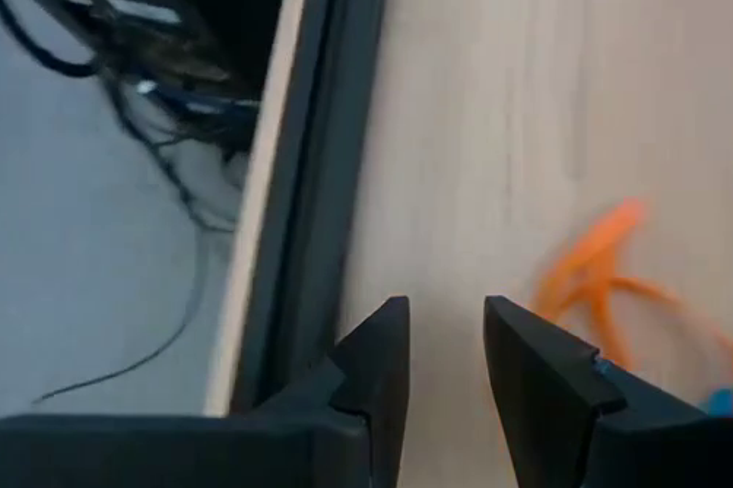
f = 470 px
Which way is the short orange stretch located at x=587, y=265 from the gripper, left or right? right
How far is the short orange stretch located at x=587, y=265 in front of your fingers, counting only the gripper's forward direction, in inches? 0.9
